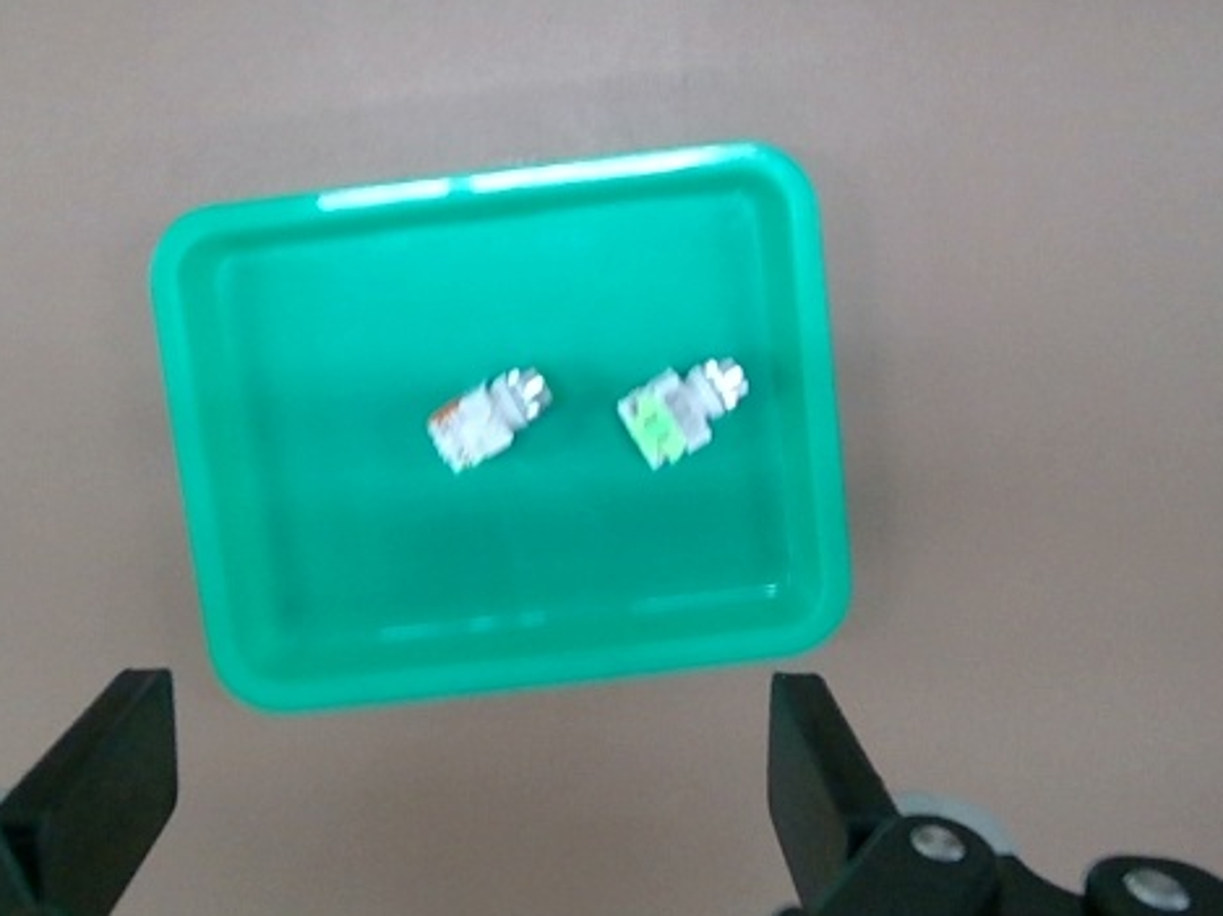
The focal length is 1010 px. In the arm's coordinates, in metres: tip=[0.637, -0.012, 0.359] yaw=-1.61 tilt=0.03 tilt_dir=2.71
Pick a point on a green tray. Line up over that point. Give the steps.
Green tray: pixel (481, 645)
Going straight down, the gripper lands at: (530, 351)
Error right in the picture ~ -0.029 m
Error up in the picture ~ -0.156 m
Picture right, in the arm's axes = (cos(yaw), sin(yaw)) = (cos(-1.61), sin(-1.61)) = (-0.039, -0.999)
Picture up, in the arm's axes = (-sin(yaw), cos(yaw)) = (0.999, -0.039)
Move = error right * picture right + error up * picture up = -0.029 * (-0.039, -0.999) + (-0.156) * (0.999, -0.039) = (-0.155, 0.035) m
Goal = tip + move = (0.637, -0.012) + (-0.155, 0.035) = (0.482, 0.023) m
Length of the move = sqrt((-0.155)**2 + 0.035**2) = 0.159 m
Lined up already (within 0.02 m)? 0.159 >= 0.02, so no
